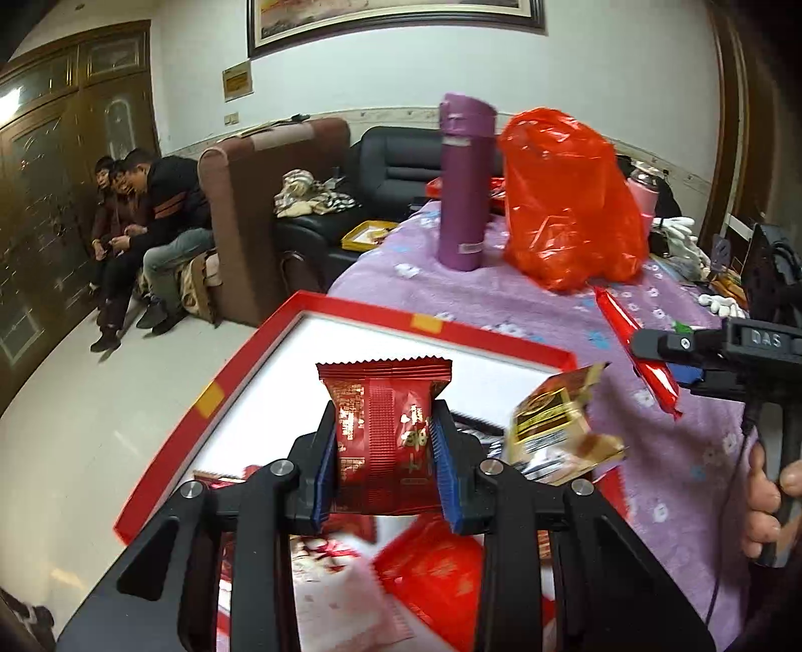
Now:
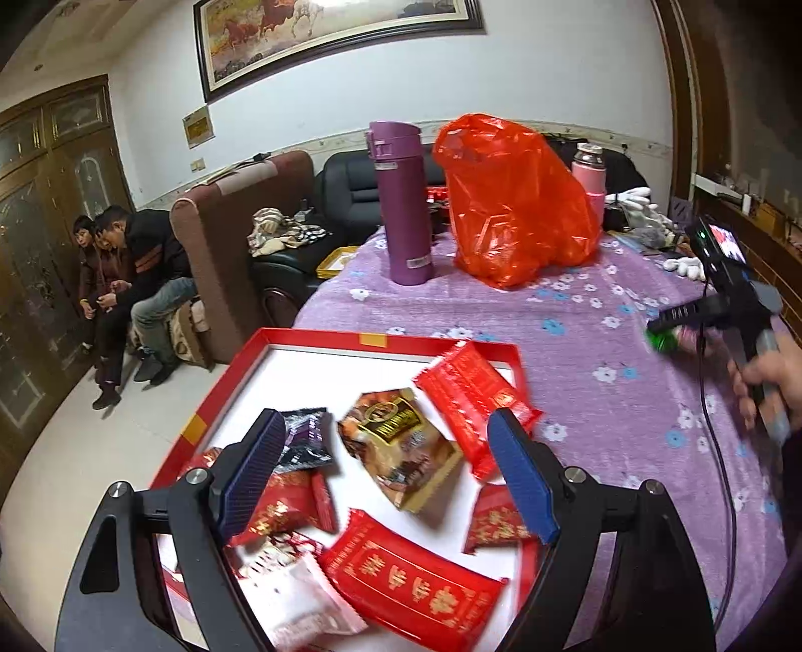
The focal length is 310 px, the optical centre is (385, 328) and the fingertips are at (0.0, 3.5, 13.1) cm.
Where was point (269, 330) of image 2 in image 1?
[306, 295]
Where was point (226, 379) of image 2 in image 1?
[253, 344]
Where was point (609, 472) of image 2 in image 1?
[642, 496]
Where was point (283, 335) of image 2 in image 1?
[322, 303]
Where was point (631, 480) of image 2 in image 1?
[658, 506]
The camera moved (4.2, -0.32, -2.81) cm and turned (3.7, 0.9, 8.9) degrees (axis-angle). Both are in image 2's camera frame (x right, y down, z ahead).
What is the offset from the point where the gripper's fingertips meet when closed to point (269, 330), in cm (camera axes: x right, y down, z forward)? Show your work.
Match in image 1: (306, 295)
Lens distortion: too large to triangulate
Depth ≈ 31.7 cm
Right of the camera ≈ -12.5 cm
Down from the camera ≈ 0.2 cm
From the fingertips = (right, down, depth) - fingertips = (-12.5, 0.2, 31.7) - (0.0, 3.5, 13.1) = (-12.5, -3.3, 18.6) cm
Between the fingers? no
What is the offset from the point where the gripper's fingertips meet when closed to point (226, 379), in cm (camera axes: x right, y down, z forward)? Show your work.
Match in image 1: (253, 344)
Lens distortion: too large to triangulate
Depth ≈ 26.2 cm
Right of the camera ≈ -15.0 cm
Down from the camera ≈ 4.8 cm
From the fingertips = (right, down, depth) - fingertips = (-15.0, 4.8, 26.2) - (0.0, 3.5, 13.1) = (-15.0, 1.3, 13.1) cm
Between the fingers? no
